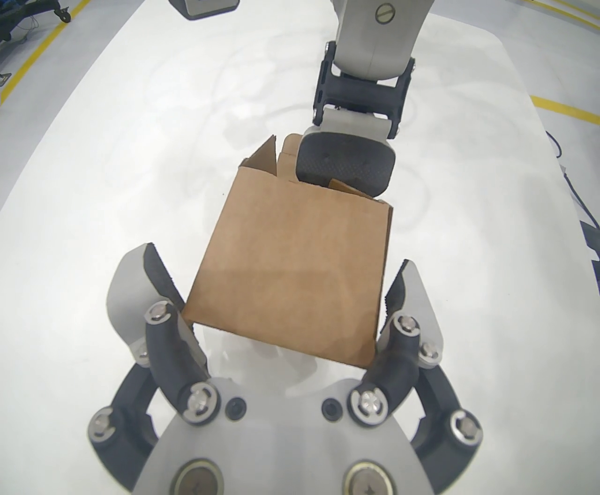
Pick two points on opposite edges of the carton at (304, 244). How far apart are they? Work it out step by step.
True span ≈ 8.0 cm
Edges: (217, 221), (384, 267)
Span in pixels = sqrt((384 - 217)^2 + (267 - 221)^2) = 173 px
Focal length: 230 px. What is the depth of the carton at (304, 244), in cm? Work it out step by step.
Depth = focal length * true span / span in pixels = 230 * 8.0 / 173 = 10.6 cm
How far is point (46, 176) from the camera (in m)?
0.200
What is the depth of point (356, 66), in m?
0.114
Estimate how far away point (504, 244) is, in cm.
20.1
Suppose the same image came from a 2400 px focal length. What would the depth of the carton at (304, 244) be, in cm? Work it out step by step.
Depth = focal length * true span / span in pixels = 2400 * 8.0 / 173 = 111.0 cm
